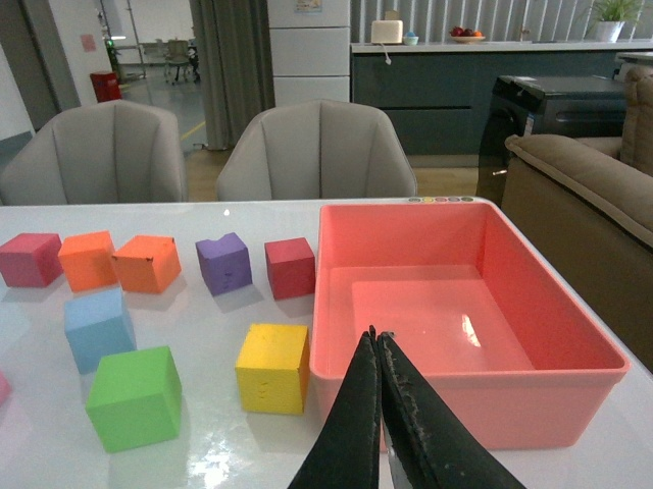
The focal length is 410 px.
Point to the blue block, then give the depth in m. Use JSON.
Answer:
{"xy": [98, 326], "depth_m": 0.429}

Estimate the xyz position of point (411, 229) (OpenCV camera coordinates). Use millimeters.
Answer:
(124, -29, 597)

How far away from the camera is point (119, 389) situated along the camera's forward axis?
1.137 feet

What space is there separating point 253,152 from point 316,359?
795mm

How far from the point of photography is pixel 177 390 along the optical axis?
397 millimetres

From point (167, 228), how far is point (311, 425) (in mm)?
519

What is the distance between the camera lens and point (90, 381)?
17.36 inches

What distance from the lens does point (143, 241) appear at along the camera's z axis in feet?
1.930

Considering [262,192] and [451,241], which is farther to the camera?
[262,192]

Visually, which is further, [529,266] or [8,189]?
[8,189]

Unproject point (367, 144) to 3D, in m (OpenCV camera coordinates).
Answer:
(0.104, -0.268, 1.032)

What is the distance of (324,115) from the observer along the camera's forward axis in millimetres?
1053

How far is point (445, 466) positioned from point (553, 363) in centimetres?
40.6

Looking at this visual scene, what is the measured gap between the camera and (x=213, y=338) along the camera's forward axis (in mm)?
498

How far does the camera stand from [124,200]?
1.129 m

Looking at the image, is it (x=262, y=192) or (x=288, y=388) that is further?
(x=262, y=192)

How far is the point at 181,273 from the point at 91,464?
1.014 ft

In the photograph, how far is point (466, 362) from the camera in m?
0.452
